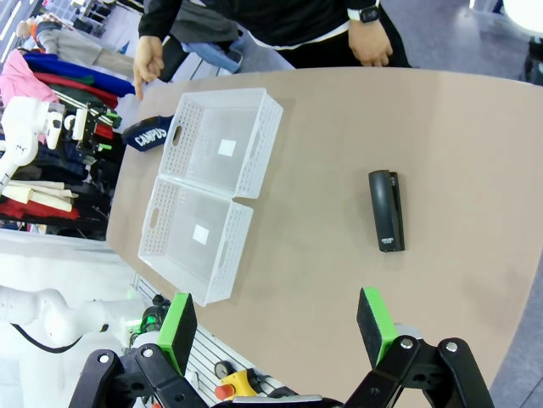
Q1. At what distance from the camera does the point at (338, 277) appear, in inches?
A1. The camera is 19.0in from the point at (338, 277).

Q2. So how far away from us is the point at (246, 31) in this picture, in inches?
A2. Its depth is about 85.9in.

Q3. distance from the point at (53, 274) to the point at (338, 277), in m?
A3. It comes to 1.955m.

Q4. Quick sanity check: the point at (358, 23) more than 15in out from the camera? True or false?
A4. true

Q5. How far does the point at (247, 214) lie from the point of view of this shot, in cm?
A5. I'd say 60.1cm.

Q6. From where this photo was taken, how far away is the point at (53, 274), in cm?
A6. Roughly 163.8cm.

